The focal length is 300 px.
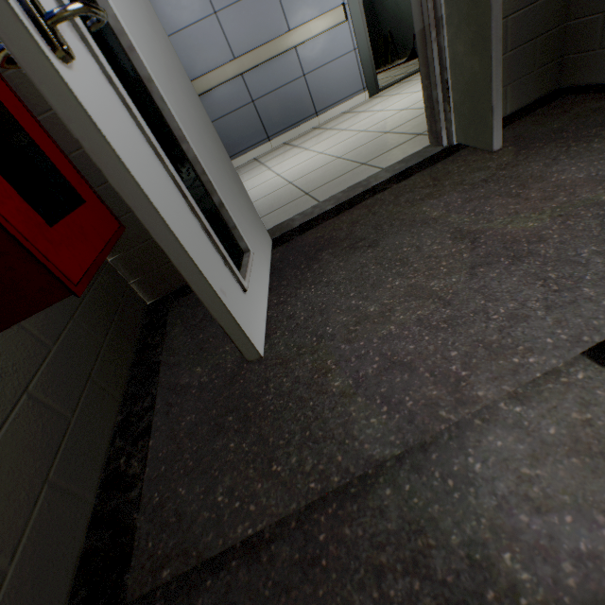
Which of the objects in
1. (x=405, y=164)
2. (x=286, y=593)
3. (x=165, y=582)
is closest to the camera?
(x=286, y=593)

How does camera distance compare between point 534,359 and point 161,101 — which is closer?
point 534,359

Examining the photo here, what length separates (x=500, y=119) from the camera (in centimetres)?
154

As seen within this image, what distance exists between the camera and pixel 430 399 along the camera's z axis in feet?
2.48

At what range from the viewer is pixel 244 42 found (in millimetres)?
3914

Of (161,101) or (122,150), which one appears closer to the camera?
(122,150)

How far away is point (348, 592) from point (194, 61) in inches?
201

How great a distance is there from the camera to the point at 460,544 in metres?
0.54

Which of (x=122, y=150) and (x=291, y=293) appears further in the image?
(x=291, y=293)

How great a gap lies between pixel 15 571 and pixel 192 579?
0.39m

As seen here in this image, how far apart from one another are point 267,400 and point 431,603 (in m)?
0.59

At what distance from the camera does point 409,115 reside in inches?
115

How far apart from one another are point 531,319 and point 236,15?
489 centimetres

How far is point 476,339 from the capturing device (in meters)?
0.83

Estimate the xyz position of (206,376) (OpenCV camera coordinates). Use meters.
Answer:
(-0.37, 0.28, 1.15)

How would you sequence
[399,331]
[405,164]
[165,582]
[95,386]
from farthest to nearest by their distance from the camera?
[405,164] > [95,386] > [399,331] > [165,582]

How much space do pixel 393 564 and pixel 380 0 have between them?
978 cm

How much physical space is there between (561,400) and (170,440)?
3.49 feet

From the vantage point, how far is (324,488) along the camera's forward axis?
0.69m

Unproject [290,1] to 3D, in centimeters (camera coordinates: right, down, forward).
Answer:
(-15, -383, 385)

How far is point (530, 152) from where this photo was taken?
4.88 ft

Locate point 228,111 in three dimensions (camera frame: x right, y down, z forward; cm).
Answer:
(-104, -267, 423)

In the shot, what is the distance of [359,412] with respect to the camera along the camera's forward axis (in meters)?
0.80
